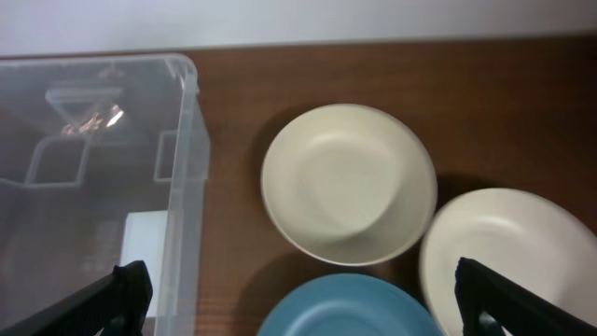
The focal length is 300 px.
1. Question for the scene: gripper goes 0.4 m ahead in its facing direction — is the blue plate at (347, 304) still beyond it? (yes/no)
No
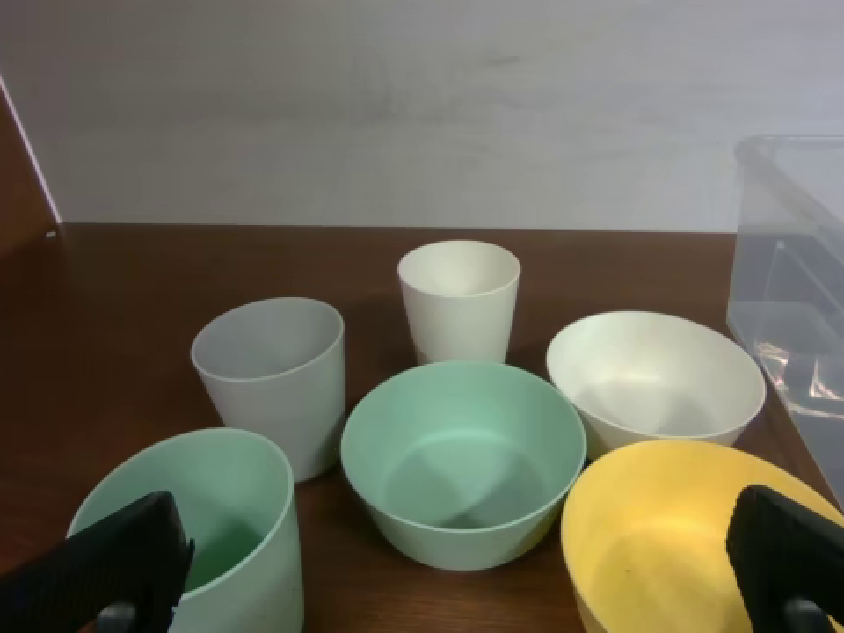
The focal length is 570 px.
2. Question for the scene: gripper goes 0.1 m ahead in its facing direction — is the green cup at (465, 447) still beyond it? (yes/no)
Yes
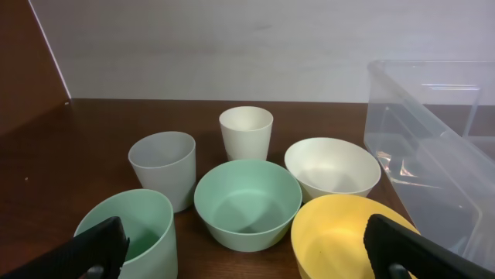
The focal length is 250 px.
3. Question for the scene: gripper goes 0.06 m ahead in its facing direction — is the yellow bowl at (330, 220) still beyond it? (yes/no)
Yes
